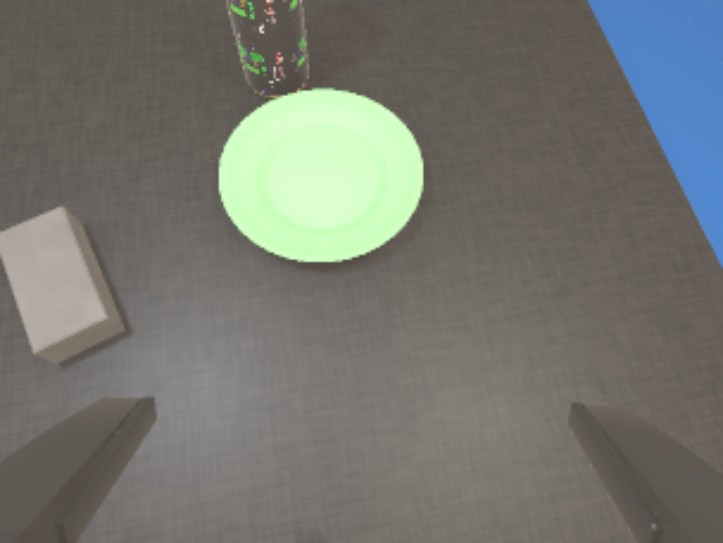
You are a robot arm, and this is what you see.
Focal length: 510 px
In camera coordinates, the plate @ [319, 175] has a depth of 38.7cm.
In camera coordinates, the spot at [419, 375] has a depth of 33.5cm.
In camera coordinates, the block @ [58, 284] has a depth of 32.5cm.
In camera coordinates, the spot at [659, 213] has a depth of 38.4cm.
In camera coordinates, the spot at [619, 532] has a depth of 30.1cm.
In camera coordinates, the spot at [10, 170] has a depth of 38.9cm.
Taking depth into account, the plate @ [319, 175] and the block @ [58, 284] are 18.8cm apart.
